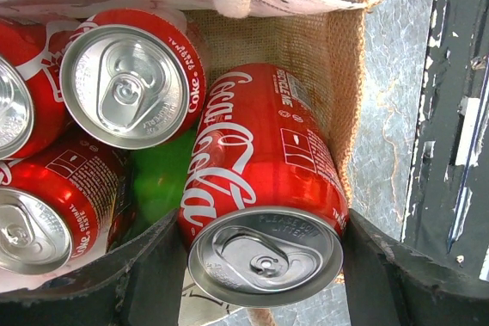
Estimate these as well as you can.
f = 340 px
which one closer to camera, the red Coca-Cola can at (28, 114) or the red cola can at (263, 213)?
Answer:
Should be the red cola can.
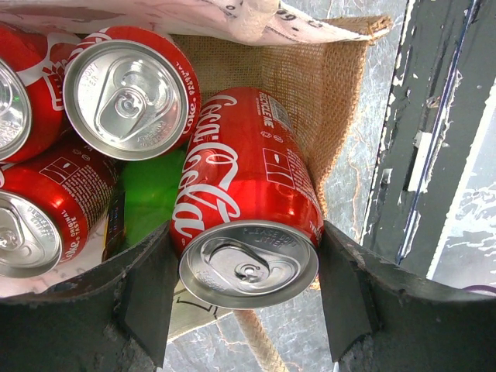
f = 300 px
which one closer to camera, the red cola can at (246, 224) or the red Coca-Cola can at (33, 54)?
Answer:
Should be the red cola can.
